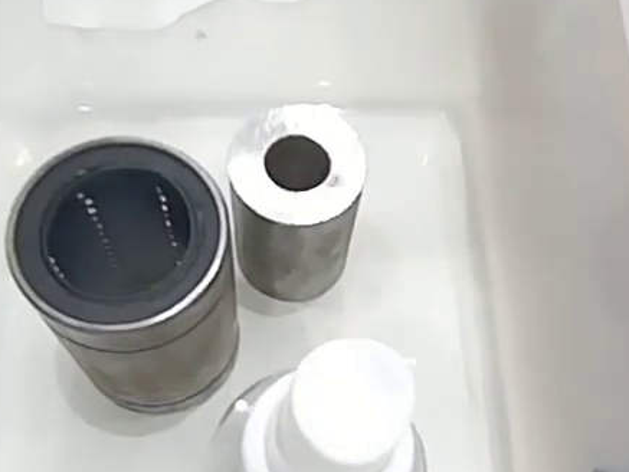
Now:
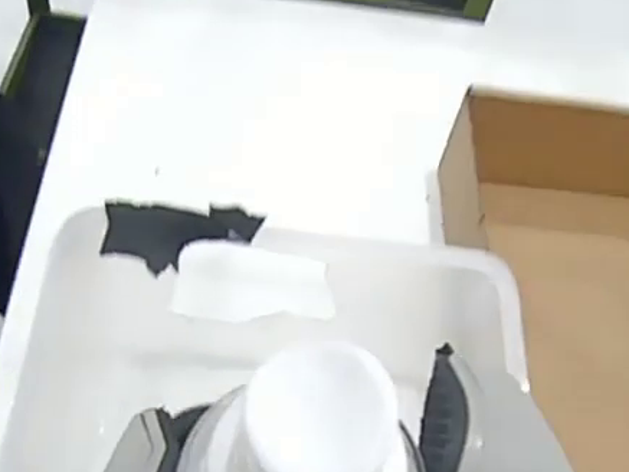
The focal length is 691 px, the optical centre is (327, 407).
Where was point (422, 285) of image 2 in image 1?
out of view
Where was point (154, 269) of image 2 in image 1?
out of view
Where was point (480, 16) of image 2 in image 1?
out of view
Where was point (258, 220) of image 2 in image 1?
out of view
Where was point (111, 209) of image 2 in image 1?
out of view
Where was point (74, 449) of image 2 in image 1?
out of view
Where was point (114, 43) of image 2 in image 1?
out of view
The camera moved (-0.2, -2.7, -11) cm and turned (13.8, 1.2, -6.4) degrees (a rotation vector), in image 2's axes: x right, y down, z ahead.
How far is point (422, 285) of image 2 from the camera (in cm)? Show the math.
Match in image 1: out of view, so can't triangulate
Estimated depth ≈ 31.7 cm
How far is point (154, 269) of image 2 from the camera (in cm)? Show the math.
Match in image 1: out of view, so can't triangulate
Estimated depth ≈ 31.1 cm
